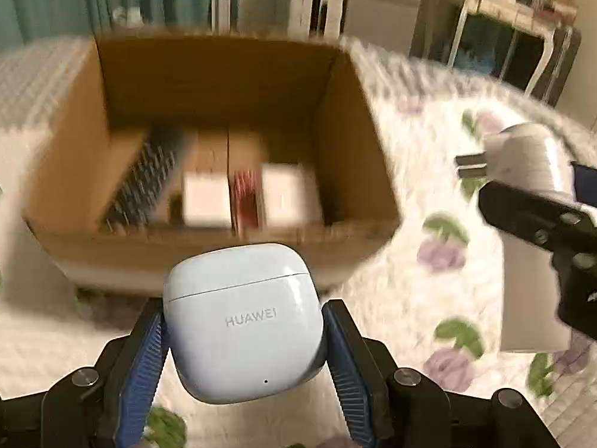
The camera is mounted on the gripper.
What distance separates the open cardboard box from the camera, in centimetres?
Answer: 32.5
Quick check: width of the pale blue earbud case, in centimetres?
Answer: 4.5
Please tell me the depth of the pale blue earbud case as seen from the camera. [centimetres]
Answer: 9.3
